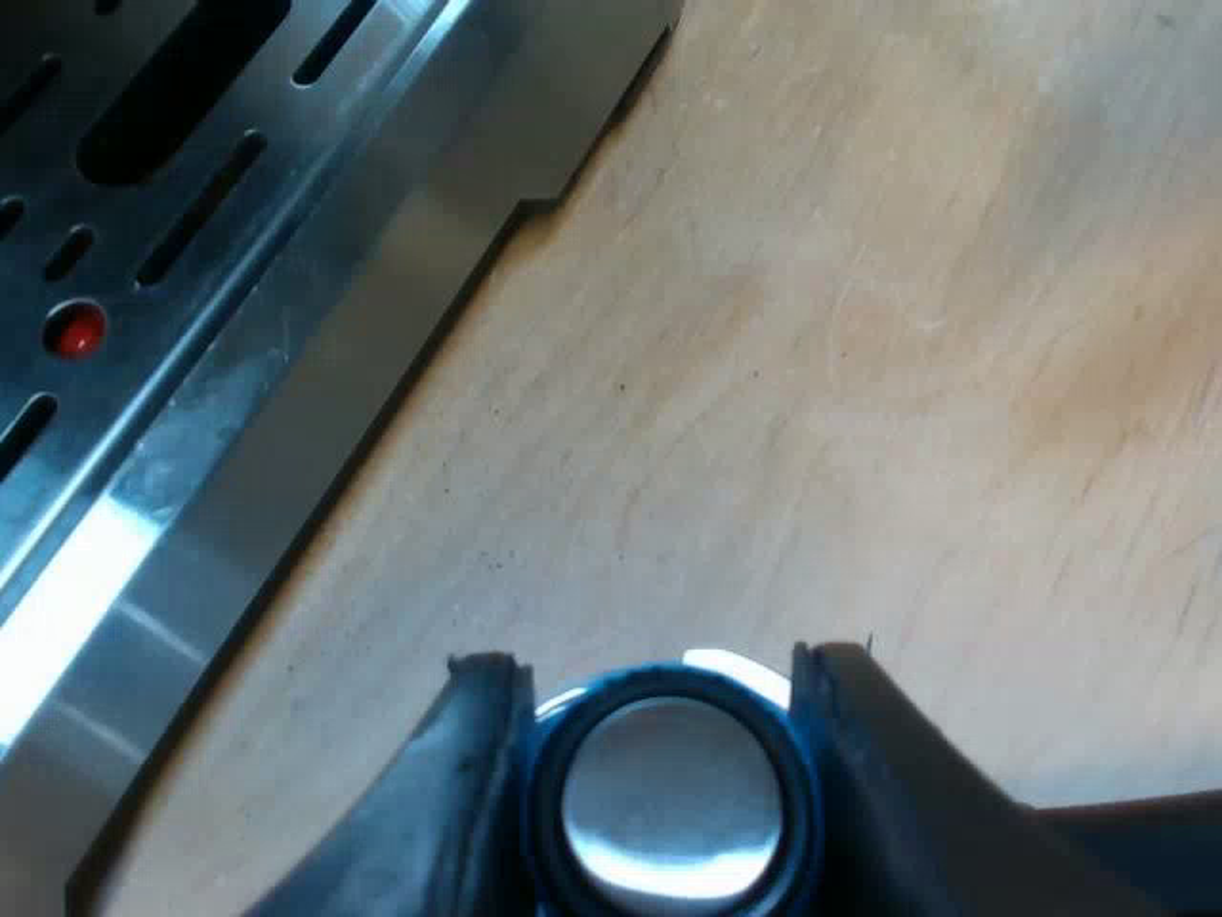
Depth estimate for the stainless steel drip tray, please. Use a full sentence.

The camera's distance to the stainless steel drip tray comes out to 212 millimetres.

